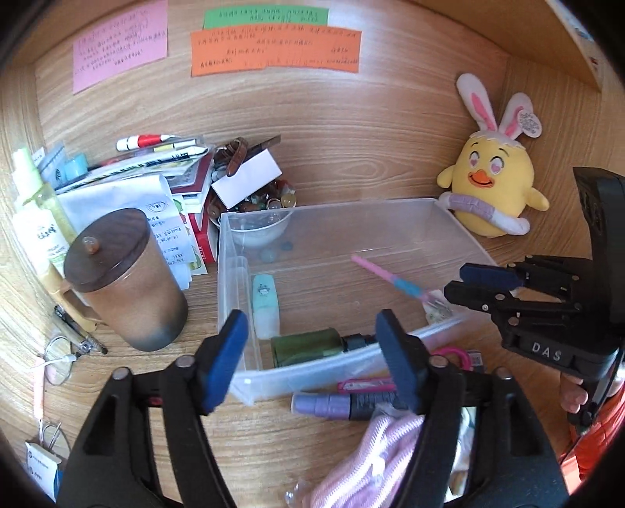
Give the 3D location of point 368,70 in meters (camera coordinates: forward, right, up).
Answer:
(0.248, 0.076, 0.244)

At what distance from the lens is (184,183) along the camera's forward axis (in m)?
0.19

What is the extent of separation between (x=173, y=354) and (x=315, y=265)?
0.19 m

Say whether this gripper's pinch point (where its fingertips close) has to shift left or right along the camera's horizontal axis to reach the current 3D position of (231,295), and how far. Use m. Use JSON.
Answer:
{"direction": "left", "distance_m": 0.063}

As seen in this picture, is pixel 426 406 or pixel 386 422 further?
pixel 386 422

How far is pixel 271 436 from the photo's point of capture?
0.486 feet

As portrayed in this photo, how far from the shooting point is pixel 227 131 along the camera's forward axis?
0.26m

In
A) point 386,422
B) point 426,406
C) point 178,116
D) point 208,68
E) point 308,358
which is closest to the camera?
point 426,406

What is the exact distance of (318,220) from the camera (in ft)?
0.85

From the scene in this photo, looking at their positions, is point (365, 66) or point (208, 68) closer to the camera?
point (208, 68)

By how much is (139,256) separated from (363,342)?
0.18 meters

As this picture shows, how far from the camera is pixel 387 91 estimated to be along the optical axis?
10.79 inches

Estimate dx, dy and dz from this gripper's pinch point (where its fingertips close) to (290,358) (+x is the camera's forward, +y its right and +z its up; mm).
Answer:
(42, -16, -46)

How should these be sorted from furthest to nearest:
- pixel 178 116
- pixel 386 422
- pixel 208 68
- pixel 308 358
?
pixel 178 116
pixel 208 68
pixel 308 358
pixel 386 422

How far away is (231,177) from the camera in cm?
23.7

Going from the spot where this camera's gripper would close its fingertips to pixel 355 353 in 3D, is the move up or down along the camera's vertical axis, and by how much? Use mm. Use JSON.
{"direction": "down", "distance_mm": 25}

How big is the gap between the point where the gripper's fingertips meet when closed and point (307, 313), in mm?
110

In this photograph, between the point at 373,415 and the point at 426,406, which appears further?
the point at 373,415

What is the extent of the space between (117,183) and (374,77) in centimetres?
32.5

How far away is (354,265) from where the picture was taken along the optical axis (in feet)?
0.95

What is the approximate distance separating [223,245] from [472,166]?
0.38 m

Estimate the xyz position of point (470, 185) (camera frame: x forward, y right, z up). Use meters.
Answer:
(0.309, 0.250, 0.106)

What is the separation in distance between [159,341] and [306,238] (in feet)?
0.64

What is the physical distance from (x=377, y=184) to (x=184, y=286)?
32.8cm

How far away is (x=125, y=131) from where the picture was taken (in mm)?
210

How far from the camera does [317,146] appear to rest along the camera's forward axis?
1.024ft

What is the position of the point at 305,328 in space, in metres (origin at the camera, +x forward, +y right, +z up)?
(0.225, -0.007, -0.073)
